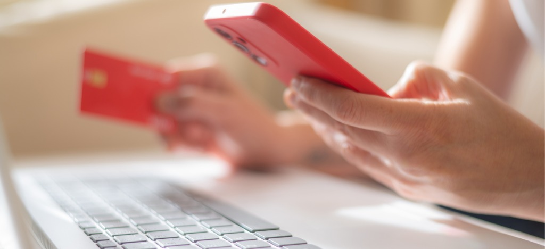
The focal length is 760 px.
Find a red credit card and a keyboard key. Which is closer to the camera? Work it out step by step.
Red credit card: pixel (125, 90), depth ~ 64.6 cm
Keyboard key: pixel (240, 216), depth ~ 50.6 cm
Compare the depths: 50.6 < 64.6
Answer: keyboard key
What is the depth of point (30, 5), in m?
0.81
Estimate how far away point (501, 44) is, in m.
0.65
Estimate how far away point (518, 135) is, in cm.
44.7
